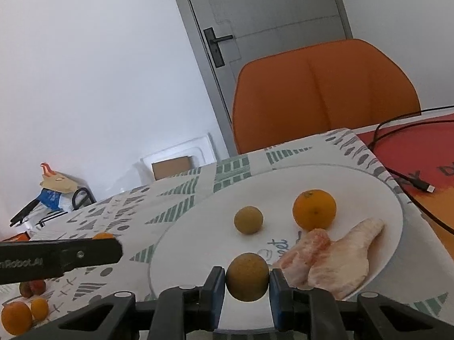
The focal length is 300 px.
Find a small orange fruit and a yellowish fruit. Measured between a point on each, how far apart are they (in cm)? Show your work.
Small orange fruit: pixel (40, 307), depth ~ 26.0 cm
Yellowish fruit: pixel (248, 219), depth ~ 27.6 cm
Offset across the image ~ 25.7 cm
Depth offset = 27.6 - 26.0 = 1.6 cm
Straight-line distance = sqrt(offset across the image**2 + depth offset**2) = sqrt(25.7**2 + 1.6**2) = 25.7 cm
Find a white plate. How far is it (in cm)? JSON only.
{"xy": [204, 239], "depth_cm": 27.7}
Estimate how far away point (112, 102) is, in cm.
159.8
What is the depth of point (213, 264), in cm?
25.6
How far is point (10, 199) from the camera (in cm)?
185.4
